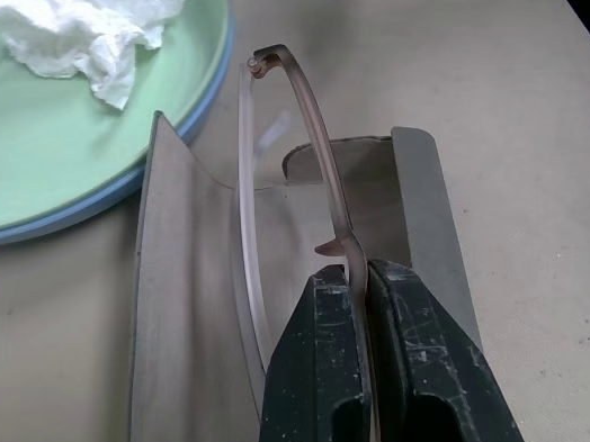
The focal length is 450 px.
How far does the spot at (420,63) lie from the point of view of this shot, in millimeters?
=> 198mm
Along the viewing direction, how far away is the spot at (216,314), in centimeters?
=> 14.9cm
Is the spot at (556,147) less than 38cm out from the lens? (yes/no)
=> Yes
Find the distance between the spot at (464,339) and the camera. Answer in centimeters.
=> 7.0cm
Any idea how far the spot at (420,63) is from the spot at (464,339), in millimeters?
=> 159mm
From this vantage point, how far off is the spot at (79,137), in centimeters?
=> 19.1cm
